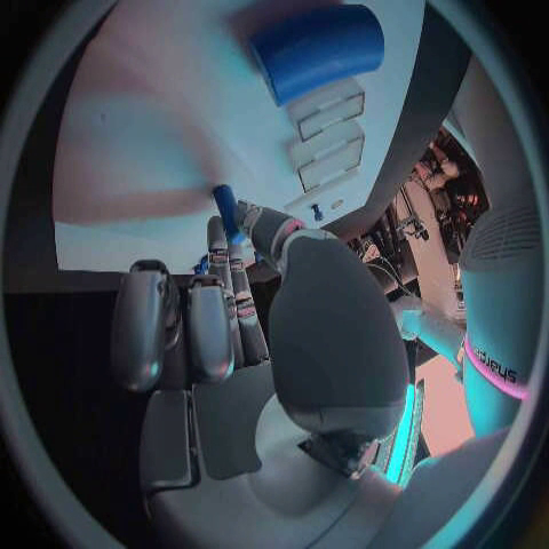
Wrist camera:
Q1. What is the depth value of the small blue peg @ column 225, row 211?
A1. Close to 12.0 cm.

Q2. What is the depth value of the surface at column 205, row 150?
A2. Close to 9.1 cm.

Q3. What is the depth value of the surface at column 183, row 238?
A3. Close to 17.3 cm.

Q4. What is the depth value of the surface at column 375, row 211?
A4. Close to 38.0 cm.

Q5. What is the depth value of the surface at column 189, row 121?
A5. Close to 6.7 cm.

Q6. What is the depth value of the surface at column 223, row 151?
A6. Close to 9.8 cm.

